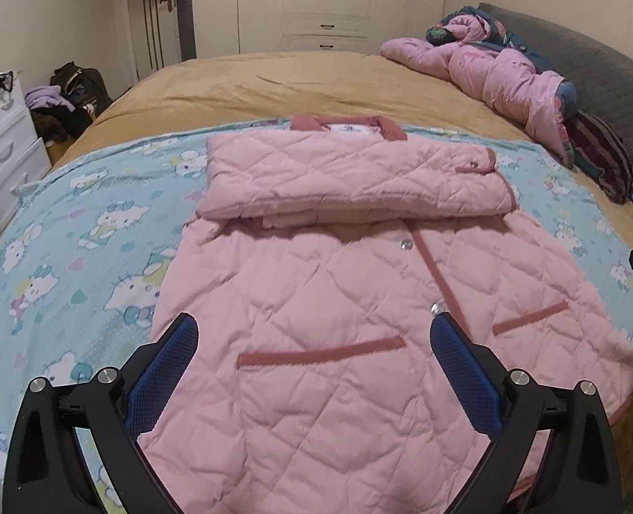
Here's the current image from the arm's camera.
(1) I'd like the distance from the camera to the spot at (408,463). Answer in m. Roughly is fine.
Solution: 0.17 m
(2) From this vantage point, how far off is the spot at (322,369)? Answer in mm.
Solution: 217 mm
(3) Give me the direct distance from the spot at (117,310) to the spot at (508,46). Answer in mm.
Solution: 1902 mm
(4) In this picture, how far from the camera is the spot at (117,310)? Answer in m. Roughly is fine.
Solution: 0.27 m
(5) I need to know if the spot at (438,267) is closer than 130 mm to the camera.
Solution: no
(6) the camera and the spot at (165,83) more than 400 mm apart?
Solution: yes
